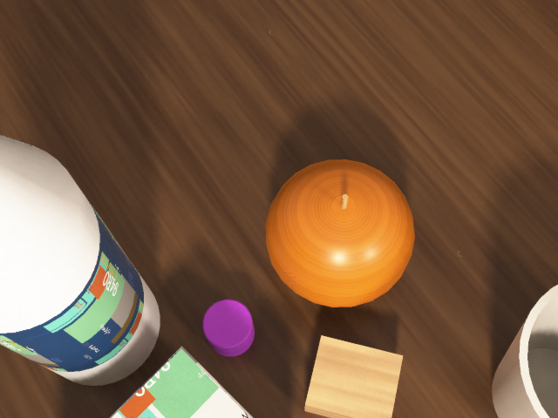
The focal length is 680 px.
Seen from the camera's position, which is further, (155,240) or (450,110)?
(450,110)

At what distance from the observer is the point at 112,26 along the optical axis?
416 mm

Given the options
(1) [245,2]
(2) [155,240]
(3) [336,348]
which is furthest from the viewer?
(1) [245,2]

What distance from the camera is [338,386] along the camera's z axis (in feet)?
1.00

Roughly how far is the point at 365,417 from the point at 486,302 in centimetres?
9.1

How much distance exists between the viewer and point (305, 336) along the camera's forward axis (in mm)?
340

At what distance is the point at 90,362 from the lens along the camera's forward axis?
288 millimetres

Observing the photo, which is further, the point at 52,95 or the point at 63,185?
the point at 52,95

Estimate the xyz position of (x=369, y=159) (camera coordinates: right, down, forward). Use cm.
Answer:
(5.0, -2.7, 37.7)

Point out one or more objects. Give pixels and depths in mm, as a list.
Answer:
- cylinder (228, 327): 320 mm

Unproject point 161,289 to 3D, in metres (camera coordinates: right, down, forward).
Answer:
(-0.060, 0.041, 0.351)

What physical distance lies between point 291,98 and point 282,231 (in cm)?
11.5

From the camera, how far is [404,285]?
0.35 meters

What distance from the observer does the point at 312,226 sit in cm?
29.6

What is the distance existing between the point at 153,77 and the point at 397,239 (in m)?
0.18

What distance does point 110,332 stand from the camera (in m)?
0.28

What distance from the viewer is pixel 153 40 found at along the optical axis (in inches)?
16.20

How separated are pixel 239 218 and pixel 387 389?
119 mm
